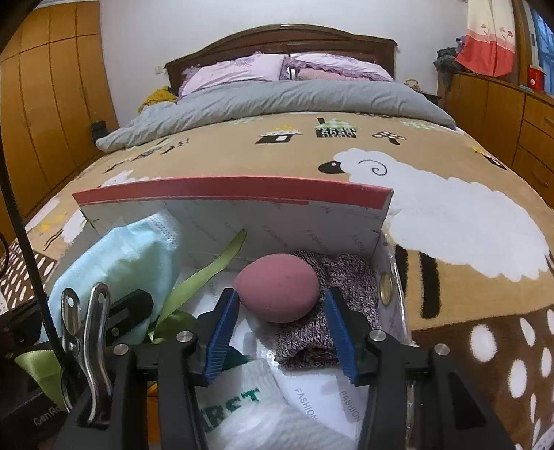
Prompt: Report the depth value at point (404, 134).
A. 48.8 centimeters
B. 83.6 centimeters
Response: A

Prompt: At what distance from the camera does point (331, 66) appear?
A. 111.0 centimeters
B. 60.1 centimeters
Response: A

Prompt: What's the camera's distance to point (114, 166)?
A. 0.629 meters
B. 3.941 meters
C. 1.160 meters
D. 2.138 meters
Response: A

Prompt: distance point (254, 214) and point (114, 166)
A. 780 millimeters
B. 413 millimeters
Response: A

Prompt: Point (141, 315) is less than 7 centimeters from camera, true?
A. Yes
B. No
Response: B

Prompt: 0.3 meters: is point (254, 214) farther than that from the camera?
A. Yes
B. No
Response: B

